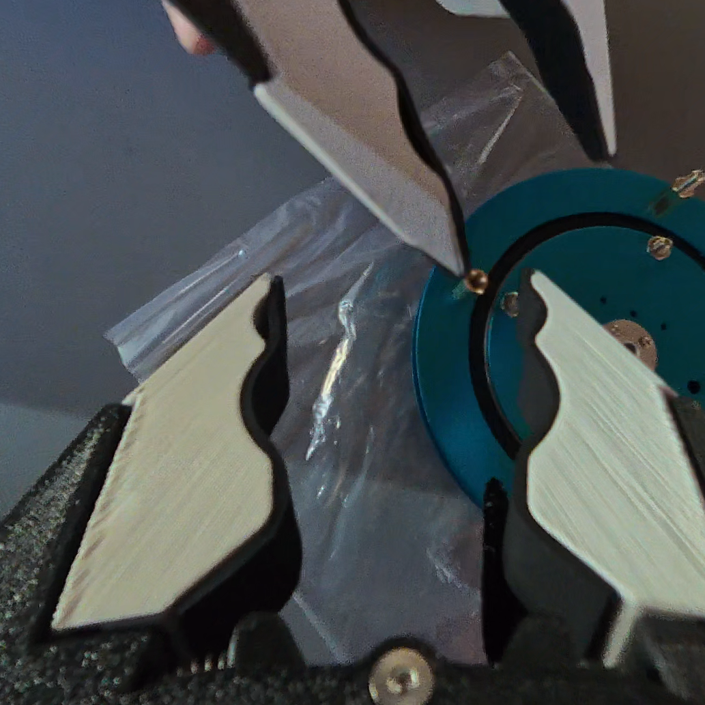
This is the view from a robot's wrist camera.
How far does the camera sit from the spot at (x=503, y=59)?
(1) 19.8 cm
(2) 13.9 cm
1
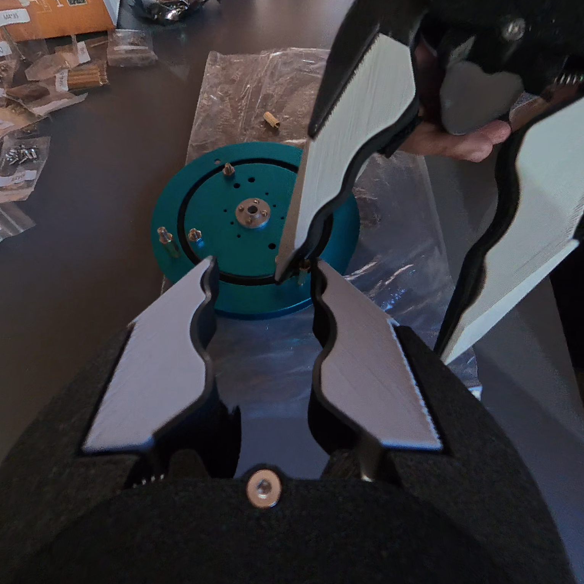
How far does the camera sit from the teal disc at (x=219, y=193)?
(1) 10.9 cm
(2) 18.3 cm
2
